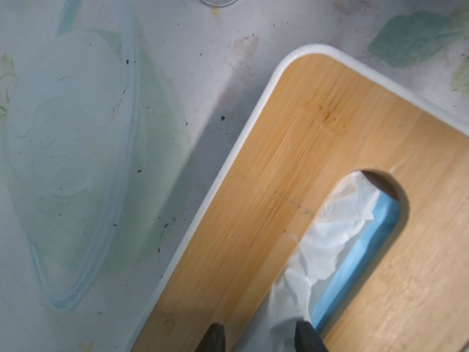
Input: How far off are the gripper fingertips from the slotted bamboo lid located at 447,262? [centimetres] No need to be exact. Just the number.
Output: 8
